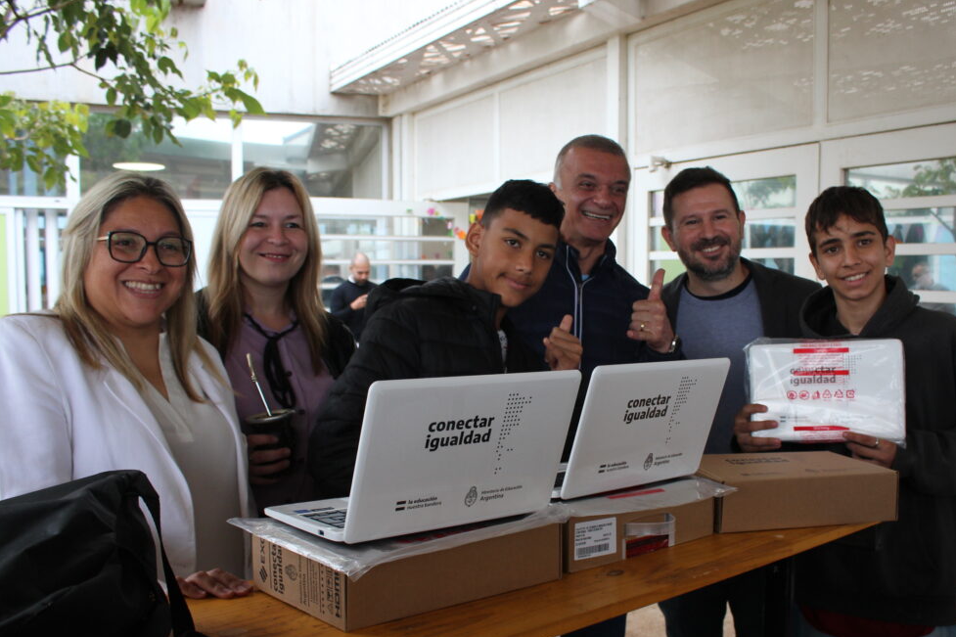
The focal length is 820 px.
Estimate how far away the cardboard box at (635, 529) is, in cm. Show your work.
Endpoints: (564, 525), (730, 491)
True span ≈ 33.3 cm
Span in the image = √((730 - 564)² + (525 - 491)²) = 169 px
Depth = focal length × true span / span in the image = 820 × 33.3 / 169 = 161.6 cm
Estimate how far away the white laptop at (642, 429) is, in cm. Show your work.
Endpoints: (554, 494), (728, 360)
True span ≈ 43.0 cm
Span in the image = √((728 - 554)² + (494 - 360)²) = 220 px
Depth = focal length × true span / span in the image = 820 × 43.0 / 220 = 160.3 cm
